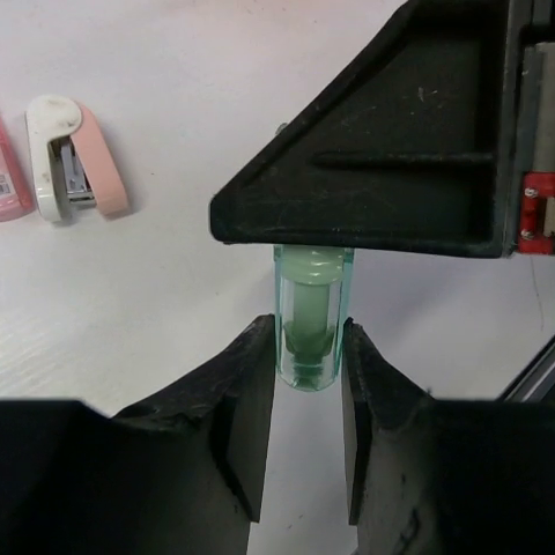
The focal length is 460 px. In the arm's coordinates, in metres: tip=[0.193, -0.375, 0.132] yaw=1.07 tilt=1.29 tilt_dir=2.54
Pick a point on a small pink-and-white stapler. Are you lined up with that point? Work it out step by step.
Small pink-and-white stapler: at (75, 172)
Going straight down, the gripper lands at: (307, 332)
Gap right in the image ≈ -0.099 m
Gap up in the image ≈ 0.098 m
Image right, in the arm's axes = (cos(yaw), sin(yaw)) = (cos(1.07), sin(1.07)) = (0.480, 0.877)
Image up, in the arm's axes = (-sin(yaw), cos(yaw)) = (-0.877, 0.480)
Move = gap right × image right + gap up × image up = -0.099 × (0.480, 0.877) + 0.098 × (-0.877, 0.480) = (-0.133, -0.040) m
Goal = tip + move = (0.193, -0.375) + (-0.133, -0.040) = (0.060, -0.415) m
Length of the move = √((-0.133)² + (-0.040)²) = 0.139 m
Lined up (within 0.02 m)? 0.139 ≥ 0.02, so no
